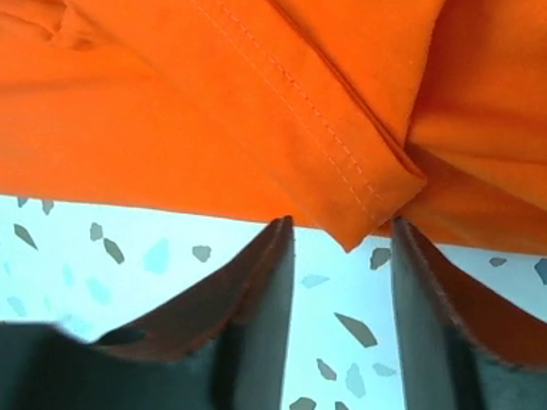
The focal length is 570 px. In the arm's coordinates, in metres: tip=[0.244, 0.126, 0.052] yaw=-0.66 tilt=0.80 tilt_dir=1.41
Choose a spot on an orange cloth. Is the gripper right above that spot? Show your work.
Orange cloth: pixel (499, 27)
Spot straight below the gripper: (380, 208)
Gap right in the picture ≈ 0.032 m
Gap up in the picture ≈ 0.054 m
Picture right, in the arm's axes = (cos(yaw), sin(yaw)) = (cos(-0.66), sin(-0.66)) = (0.790, -0.613)
Picture up, in the arm's axes = (-sin(yaw), cos(yaw)) = (0.613, 0.790)
Move = gap right × picture right + gap up × picture up = 0.032 × (0.790, -0.613) + 0.054 × (0.613, 0.790) = (0.058, 0.023) m
Goal = tip + move = (0.244, 0.126) + (0.058, 0.023) = (0.302, 0.149) m
Length of the move = √(0.058² + 0.023²) = 0.062 m
Lined up (within 0.02 m)? 0.062 ≥ 0.02, so no
